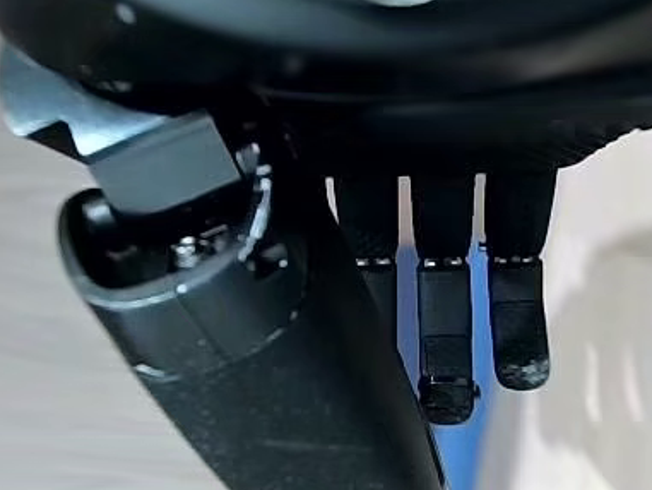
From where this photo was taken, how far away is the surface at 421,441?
2.9 inches.
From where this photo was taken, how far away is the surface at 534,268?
5.7 inches.
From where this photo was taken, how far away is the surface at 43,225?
16.3 inches.
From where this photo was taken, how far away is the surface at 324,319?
2.3 inches.
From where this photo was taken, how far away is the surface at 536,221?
5.4 inches.
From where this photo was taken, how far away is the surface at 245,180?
2.3 inches.
